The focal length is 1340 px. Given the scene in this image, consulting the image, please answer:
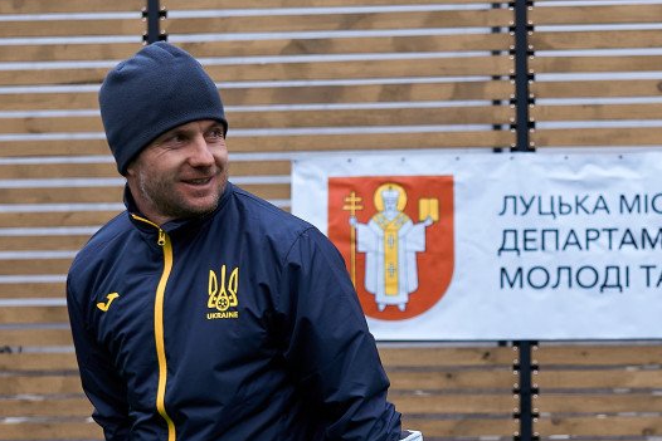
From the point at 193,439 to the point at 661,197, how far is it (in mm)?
6509

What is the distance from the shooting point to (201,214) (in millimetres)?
2550

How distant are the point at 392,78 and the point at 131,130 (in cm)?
648

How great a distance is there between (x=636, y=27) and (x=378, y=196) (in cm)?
202

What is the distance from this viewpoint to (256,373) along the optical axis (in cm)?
248

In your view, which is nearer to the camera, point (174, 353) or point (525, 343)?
point (174, 353)

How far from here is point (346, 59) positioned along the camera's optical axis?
9.01 meters

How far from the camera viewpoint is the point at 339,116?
8.97 m

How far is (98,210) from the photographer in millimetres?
9248

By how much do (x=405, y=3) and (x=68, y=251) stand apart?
9.19ft

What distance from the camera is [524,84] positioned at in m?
8.75

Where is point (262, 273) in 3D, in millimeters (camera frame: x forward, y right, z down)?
(2482, -124, 97)

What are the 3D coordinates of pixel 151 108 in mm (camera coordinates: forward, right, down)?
(2532, -325, -203)

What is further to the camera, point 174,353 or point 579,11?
point 579,11

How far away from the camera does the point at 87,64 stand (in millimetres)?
9280

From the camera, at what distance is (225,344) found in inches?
96.6

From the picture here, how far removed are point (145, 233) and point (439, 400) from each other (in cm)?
629

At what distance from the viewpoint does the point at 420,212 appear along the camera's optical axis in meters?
8.73

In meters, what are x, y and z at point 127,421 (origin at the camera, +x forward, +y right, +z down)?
(2.83, -0.42, 0.42)

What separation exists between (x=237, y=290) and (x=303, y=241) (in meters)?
0.16

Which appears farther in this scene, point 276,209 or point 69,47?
point 69,47
